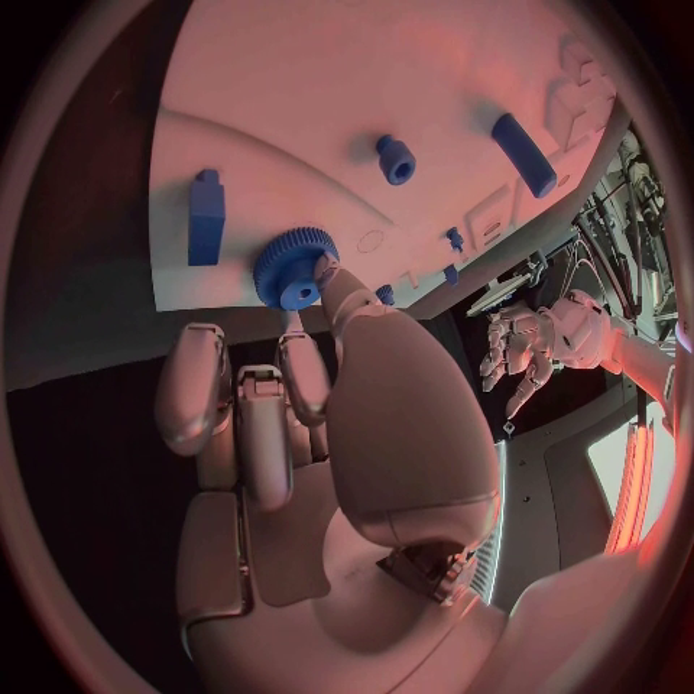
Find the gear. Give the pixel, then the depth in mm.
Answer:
(295, 266), 111 mm

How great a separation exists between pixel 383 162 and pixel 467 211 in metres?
0.147

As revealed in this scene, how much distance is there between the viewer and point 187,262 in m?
0.086

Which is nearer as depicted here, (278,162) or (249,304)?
(278,162)

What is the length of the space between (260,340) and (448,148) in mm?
241

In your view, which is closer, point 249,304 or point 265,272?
point 265,272

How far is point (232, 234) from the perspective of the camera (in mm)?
88

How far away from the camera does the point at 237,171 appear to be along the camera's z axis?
0.061 meters

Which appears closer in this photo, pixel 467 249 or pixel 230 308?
pixel 230 308

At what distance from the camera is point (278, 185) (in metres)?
0.076

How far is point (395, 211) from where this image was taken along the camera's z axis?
4.35 inches

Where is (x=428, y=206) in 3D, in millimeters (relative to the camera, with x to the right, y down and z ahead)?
(62, -81, 118)

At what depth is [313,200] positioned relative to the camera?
92 mm

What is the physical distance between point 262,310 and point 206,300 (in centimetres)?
6.1

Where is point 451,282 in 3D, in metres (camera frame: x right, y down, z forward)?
(0.169, -0.078, 0.266)

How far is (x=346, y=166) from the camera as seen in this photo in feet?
0.232

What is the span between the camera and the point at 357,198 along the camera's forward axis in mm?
101

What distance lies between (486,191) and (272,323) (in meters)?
0.243
